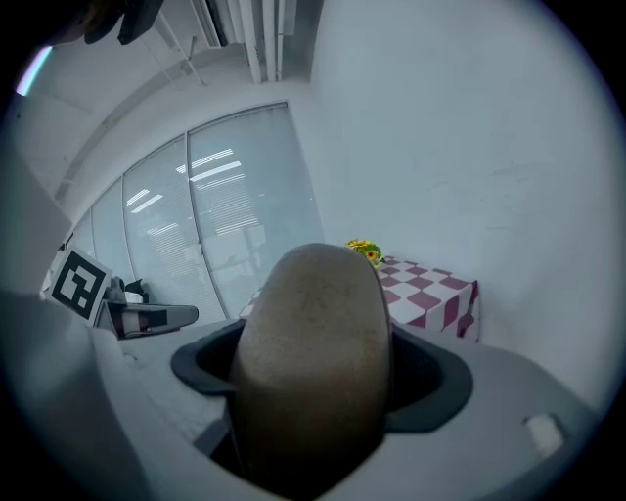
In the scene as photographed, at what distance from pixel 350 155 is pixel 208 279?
5.133 ft

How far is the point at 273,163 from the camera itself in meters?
1.177

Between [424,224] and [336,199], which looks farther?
[336,199]

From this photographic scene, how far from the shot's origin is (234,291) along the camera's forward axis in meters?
1.253

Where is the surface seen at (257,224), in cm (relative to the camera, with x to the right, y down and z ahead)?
(-48.9, -22.8, 122.0)

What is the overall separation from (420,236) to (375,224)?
13.26 inches

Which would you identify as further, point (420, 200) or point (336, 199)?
point (336, 199)

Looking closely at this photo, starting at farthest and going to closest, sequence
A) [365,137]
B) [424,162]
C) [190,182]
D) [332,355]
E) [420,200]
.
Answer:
[190,182], [365,137], [420,200], [424,162], [332,355]

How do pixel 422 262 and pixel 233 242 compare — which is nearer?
pixel 422 262

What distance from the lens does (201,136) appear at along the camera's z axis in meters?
1.041

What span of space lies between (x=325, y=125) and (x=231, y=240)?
50.93 inches

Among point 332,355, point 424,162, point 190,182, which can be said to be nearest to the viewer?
point 332,355

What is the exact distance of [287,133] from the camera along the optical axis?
1157 millimetres

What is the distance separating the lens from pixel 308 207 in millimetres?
1259

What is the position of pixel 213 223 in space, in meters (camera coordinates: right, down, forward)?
(-0.901, -0.245, 1.166)

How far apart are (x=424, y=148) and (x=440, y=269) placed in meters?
0.455

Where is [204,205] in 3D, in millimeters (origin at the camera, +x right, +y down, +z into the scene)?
(-995, -409, 1137)

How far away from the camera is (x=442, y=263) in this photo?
453 millimetres

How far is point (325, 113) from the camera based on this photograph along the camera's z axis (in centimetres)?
100.4

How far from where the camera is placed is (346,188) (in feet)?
3.439

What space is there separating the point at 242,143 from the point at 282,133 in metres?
0.384

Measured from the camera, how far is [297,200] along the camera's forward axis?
4.069 ft

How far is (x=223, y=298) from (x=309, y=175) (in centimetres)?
139.4
